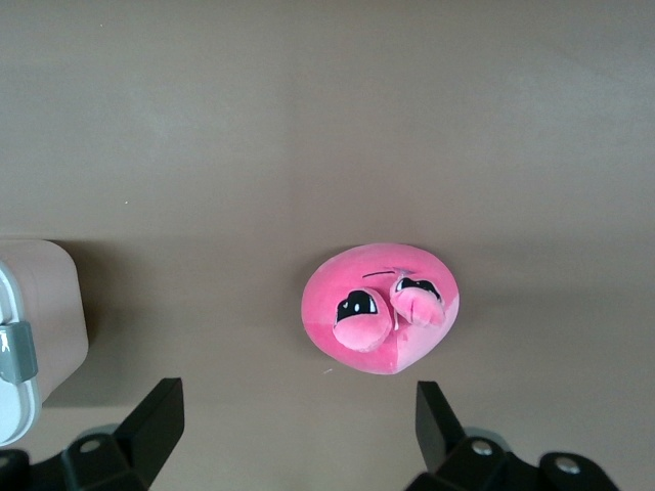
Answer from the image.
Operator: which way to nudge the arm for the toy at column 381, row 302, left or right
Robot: Right.
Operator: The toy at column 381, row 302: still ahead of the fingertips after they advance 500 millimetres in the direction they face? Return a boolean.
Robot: False
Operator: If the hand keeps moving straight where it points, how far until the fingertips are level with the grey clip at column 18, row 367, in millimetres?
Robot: 246 millimetres.
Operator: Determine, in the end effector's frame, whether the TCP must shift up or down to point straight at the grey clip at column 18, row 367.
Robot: Down.
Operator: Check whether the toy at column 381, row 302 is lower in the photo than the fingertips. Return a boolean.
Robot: False.
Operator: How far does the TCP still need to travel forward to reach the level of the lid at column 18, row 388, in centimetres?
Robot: 25.5 centimetres.
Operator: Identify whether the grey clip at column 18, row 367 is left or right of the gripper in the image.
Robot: Left.
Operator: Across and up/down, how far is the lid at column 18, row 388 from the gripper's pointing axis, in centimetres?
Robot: Left 32.7 centimetres, down 12.4 centimetres.
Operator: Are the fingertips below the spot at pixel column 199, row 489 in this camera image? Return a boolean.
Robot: False.
